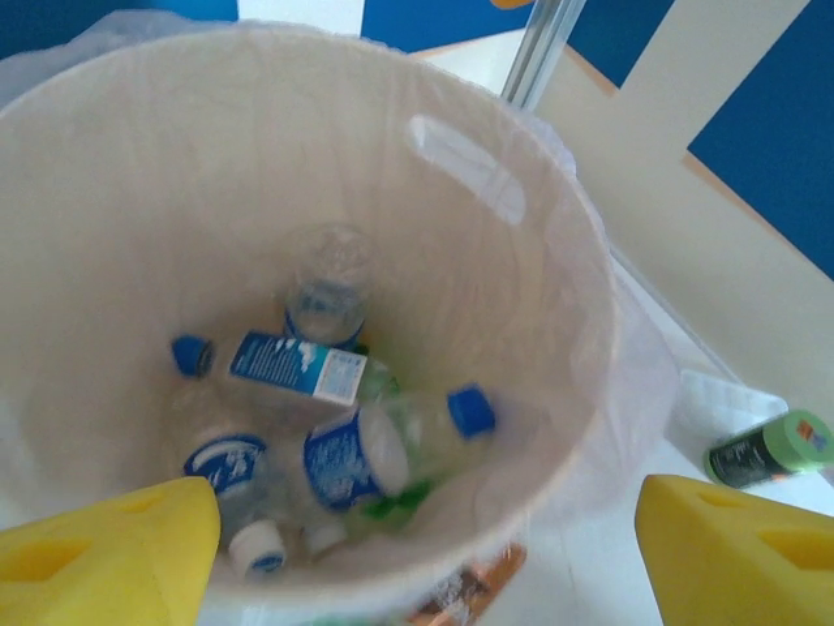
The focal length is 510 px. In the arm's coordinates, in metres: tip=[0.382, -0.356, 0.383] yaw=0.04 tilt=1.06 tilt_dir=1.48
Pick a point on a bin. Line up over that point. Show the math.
Bin: at (196, 196)
Going straight down, the gripper lands at: (373, 560)
Error right in the image ≈ -0.108 m
Error up in the image ≈ 0.208 m
Image right, in the arm's axes = (cos(yaw), sin(yaw)) = (cos(0.04), sin(0.04)) = (0.999, 0.040)
Image up, in the arm's axes = (-sin(yaw), cos(yaw)) = (-0.040, 0.999)
Move = error right × image right + error up × image up = -0.108 × (0.999, 0.040) + 0.208 × (-0.040, 0.999) = (-0.116, 0.203) m
New position = tip + move = (0.382, -0.356) + (-0.116, 0.203) = (0.266, -0.153) m
Length of the move = √((-0.116)² + 0.203²) = 0.234 m
Lined up to begin with (within 0.02 m)? 0.234 ≥ 0.02, so no
